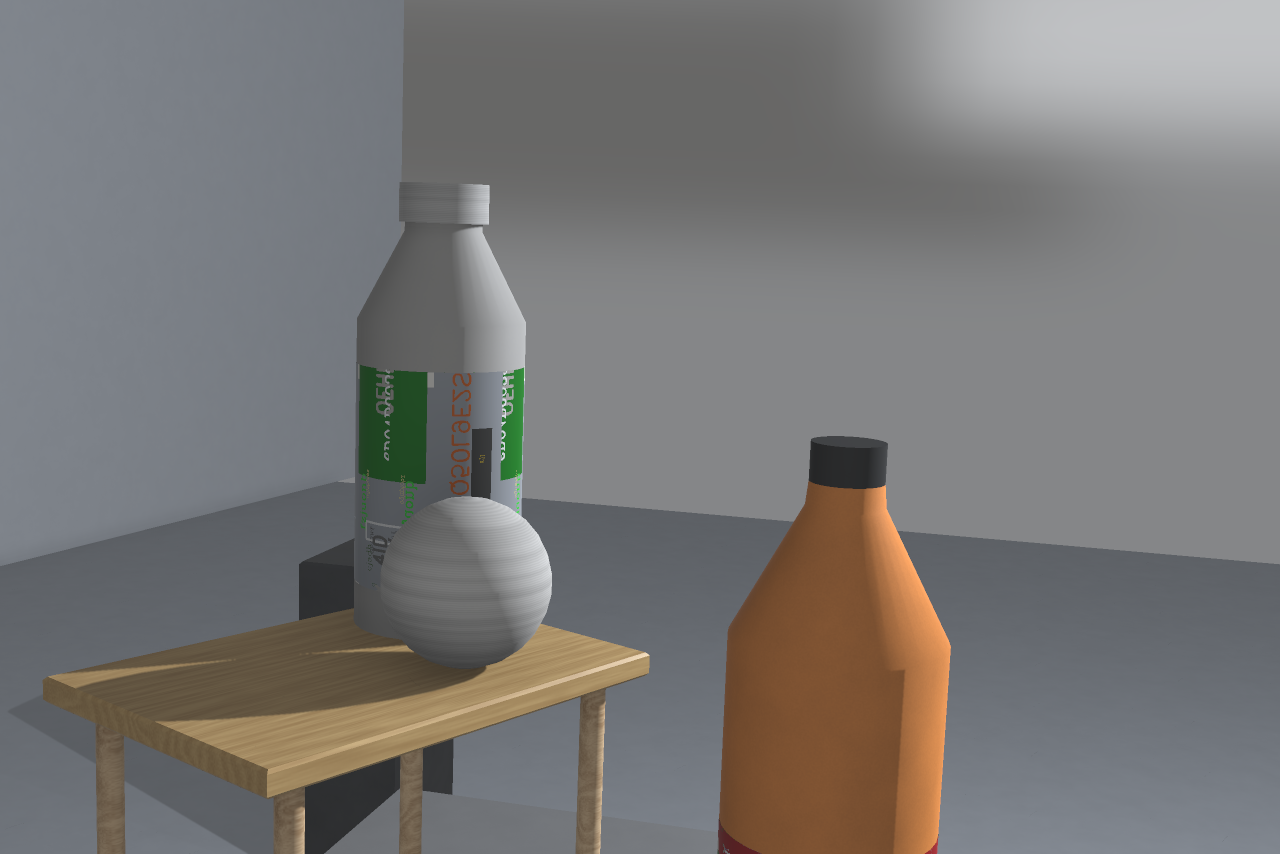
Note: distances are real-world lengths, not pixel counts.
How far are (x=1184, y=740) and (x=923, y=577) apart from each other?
1396mm

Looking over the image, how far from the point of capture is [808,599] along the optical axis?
0.578 m

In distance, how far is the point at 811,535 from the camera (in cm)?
58.8

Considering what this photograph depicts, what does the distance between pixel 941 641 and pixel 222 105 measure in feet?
15.354

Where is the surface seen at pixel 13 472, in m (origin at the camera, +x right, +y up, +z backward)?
(-1.733, -0.126, -4.235)

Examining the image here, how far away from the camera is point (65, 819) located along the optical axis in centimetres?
254.2

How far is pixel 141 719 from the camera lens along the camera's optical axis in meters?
0.422

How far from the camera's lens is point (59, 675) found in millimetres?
455

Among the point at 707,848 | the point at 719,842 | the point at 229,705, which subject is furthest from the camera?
the point at 707,848

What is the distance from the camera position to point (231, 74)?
16.159ft

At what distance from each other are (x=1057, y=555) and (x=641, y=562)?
1357 millimetres

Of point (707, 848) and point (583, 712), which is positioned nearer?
point (583, 712)

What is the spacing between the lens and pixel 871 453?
0.585m

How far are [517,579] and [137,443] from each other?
448.0 centimetres

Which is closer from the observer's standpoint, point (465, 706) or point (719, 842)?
point (465, 706)

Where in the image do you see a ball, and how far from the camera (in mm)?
(465, 582), 451 mm

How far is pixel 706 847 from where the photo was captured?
96.9cm

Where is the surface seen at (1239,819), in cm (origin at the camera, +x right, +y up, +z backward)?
(107.0, -70.0, -273.1)
